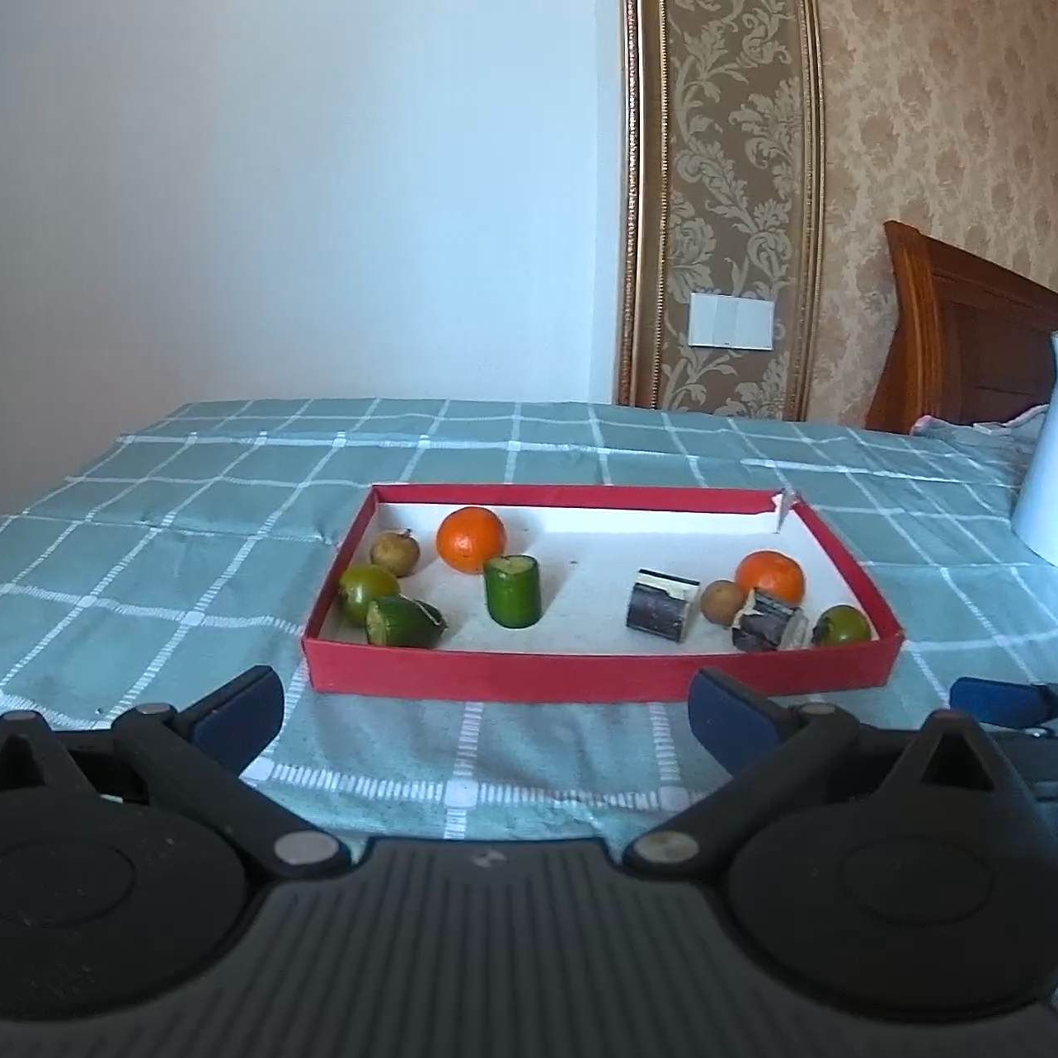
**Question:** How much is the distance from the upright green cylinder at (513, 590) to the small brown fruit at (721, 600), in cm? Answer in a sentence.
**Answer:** The distance of the upright green cylinder at (513, 590) from the small brown fruit at (721, 600) is about 12.0 cm.

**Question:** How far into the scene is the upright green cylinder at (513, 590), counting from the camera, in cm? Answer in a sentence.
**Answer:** Seen from the camera, the upright green cylinder at (513, 590) lies at a depth of 33.2 cm.

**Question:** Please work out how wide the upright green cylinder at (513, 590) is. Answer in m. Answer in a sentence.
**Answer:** Measured across, the upright green cylinder at (513, 590) comes to 0.030 m.

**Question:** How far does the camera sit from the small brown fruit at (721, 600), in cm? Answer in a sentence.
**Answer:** Seen from the camera, the small brown fruit at (721, 600) lies at a depth of 33.3 cm.

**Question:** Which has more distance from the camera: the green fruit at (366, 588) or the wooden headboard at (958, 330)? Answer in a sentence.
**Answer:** Comparing how far the wooden headboard at (958, 330) and the green fruit at (366, 588) are from the camera, the farther is the wooden headboard.

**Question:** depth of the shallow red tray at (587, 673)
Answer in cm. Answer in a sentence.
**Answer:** From the viewpoint of this photo, the shallow red tray at (587, 673) is 27.2 cm away.

